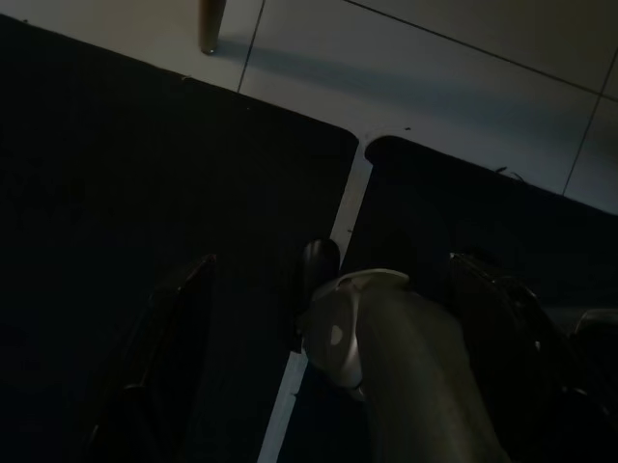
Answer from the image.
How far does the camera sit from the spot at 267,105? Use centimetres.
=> around 60.4 centimetres
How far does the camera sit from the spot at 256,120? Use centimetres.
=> around 60.5 centimetres
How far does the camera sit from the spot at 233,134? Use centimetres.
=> around 60.3 centimetres
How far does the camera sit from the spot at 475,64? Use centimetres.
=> around 62.7 centimetres
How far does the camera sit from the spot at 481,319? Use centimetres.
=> around 8.9 centimetres
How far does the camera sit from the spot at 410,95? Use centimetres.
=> around 62.4 centimetres
